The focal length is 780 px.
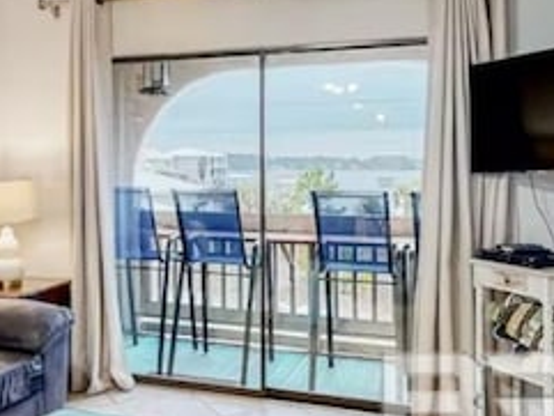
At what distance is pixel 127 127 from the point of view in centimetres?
469

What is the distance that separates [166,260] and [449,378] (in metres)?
1.72

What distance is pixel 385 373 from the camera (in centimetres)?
462

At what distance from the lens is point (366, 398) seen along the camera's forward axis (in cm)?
444

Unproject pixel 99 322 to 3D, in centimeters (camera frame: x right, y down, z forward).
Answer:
(-103, 67, 446)

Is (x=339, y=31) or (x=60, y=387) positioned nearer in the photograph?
(x=60, y=387)

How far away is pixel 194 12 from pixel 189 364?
2.13 m

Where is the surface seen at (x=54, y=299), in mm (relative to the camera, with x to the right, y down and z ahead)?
(-1277, 532, 4334)

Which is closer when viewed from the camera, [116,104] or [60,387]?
[60,387]

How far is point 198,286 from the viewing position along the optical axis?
4824mm

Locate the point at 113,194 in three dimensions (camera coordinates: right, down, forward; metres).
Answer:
(-0.98, -0.08, 4.59)

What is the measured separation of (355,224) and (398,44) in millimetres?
983

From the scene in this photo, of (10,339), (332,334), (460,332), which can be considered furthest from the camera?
(332,334)

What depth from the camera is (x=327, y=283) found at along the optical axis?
4.73 meters

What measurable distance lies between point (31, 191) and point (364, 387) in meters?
2.18

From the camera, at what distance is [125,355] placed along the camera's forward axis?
4.61m

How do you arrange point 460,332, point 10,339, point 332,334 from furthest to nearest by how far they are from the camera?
point 332,334, point 460,332, point 10,339

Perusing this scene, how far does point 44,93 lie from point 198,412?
211cm

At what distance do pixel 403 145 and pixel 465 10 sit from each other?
0.76m

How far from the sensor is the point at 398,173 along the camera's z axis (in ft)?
14.3

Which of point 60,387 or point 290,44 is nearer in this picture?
point 60,387

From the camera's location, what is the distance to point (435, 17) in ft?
13.3

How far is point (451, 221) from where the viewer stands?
158 inches
